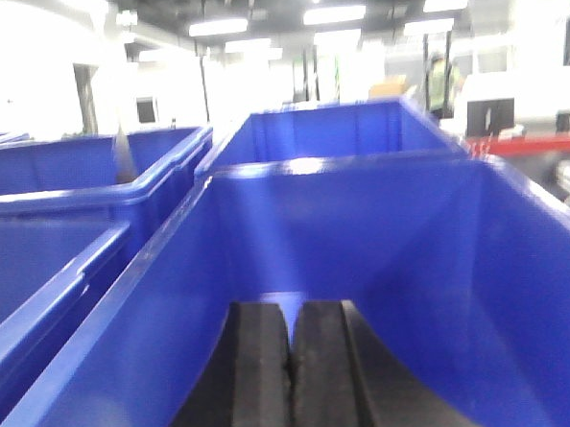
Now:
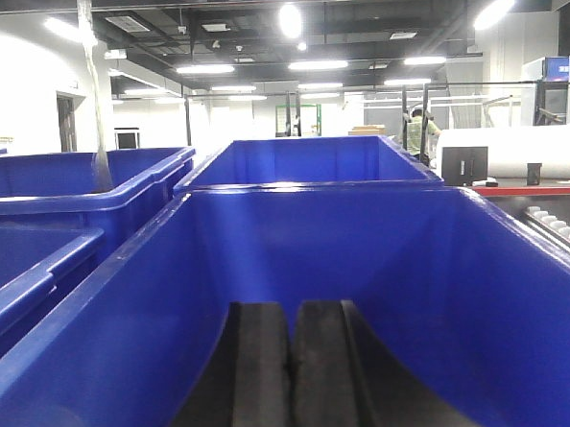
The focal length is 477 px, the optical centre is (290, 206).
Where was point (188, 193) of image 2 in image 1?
[209, 177]
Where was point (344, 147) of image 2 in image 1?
[365, 113]
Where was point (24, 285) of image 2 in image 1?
[57, 289]
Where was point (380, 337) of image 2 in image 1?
[406, 311]
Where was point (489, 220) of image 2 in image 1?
[517, 196]
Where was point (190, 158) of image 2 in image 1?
[209, 136]
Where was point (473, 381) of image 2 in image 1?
[501, 355]
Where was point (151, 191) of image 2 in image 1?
[173, 176]
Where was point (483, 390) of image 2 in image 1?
[511, 364]
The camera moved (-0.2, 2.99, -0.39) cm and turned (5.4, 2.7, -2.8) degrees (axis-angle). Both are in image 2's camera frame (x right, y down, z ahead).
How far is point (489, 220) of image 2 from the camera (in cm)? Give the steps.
Same point in image 1: (517, 196)
Lens distortion: small
Without the rotation = (517, 196) rotated by (-5.4, -2.7, 2.8) degrees = (490, 251)
Disparity in y = 251 - 220 = 31 px
Pixels from centre = 251 - 206 = 45 px
Depth = (focal length * move down - pixels from centre * move ahead) / disparity = (477 * 2.99 - 45 * (-0.39)) / 31 = (1426.23 - (-17.55)) / 31 = 1443.78 / 31 = 46.6 cm
